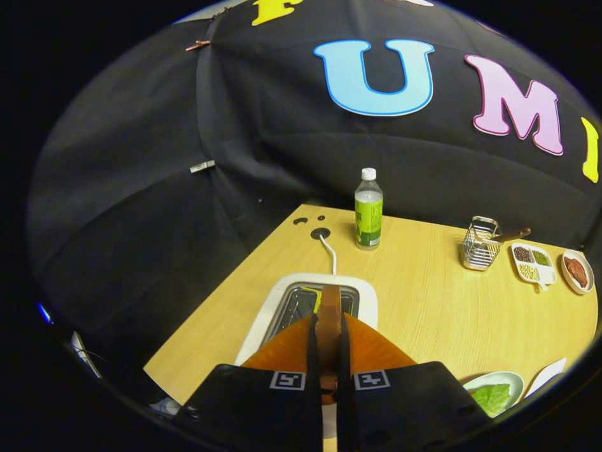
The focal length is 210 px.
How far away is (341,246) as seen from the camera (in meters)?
0.522

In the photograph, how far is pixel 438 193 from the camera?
49.2 centimetres

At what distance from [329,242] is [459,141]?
18.71 inches

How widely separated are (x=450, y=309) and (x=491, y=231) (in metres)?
0.240

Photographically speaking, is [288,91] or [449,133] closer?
[449,133]

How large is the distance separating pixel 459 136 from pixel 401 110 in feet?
0.557

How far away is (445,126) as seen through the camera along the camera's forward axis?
0.372m

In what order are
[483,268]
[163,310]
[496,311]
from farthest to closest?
[163,310]
[483,268]
[496,311]

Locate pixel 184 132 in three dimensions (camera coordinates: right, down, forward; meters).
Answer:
(-0.447, -0.392, 0.606)

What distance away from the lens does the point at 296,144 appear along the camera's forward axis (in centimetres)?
62.0

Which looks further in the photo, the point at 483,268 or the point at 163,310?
the point at 163,310

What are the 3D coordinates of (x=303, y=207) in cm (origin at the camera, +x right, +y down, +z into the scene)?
(0.8, -7.8, 75.7)

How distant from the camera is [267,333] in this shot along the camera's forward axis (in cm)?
17.8

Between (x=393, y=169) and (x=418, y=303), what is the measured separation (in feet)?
1.340

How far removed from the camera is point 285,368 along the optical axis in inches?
2.87

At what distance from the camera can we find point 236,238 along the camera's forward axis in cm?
89.0

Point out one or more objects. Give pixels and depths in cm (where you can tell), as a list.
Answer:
- counter (426, 316): 29.1 cm
- white toaster (363, 296): 19.4 cm
- divided dish (534, 263)

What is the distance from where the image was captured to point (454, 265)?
0.372 m
